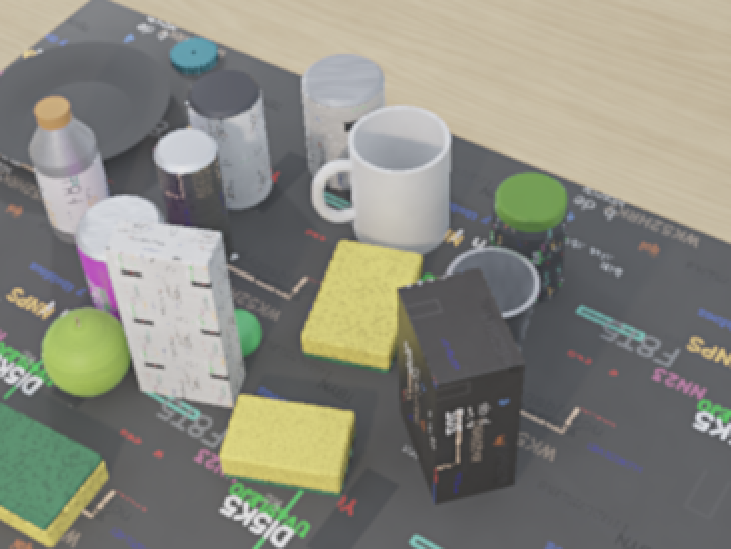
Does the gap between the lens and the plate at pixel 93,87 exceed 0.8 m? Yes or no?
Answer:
Yes
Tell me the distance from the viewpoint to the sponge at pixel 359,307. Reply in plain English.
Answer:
The camera depth at the sponge at pixel 359,307 is 1.080 m.
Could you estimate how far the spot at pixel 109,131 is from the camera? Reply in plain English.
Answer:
The photo places the spot at pixel 109,131 at a depth of 1.275 m.
